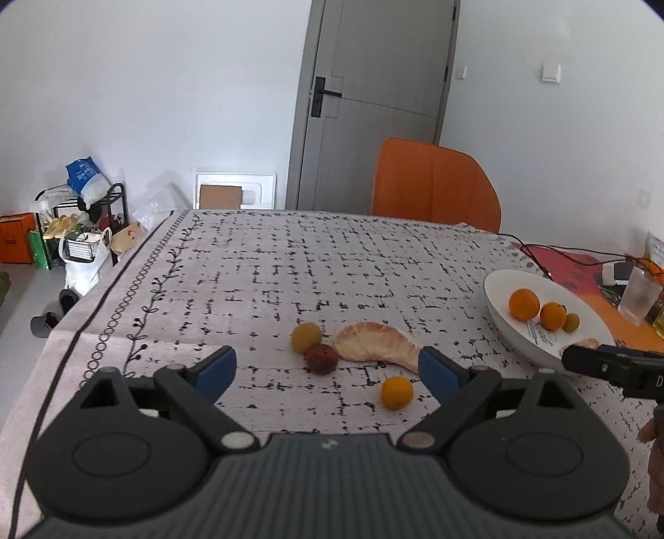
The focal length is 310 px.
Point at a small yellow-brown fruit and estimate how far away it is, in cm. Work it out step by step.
Location: (307, 333)
Edge pixels: (292, 345), (319, 327)
Size in pixels = √((319 - 292)² + (345 - 327)²) = 32 px
Real size ≈ 2.8 cm
Distance = focal length · real size / size in pixels = 310 · 2.8 / 32 = 27.1 cm
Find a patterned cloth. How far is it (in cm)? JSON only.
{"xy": [213, 279], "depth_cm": 33.0}
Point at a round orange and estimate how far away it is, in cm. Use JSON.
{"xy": [524, 302], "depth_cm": 32.2}
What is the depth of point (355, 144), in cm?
164.0
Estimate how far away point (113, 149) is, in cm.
136.6
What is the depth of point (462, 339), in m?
0.30
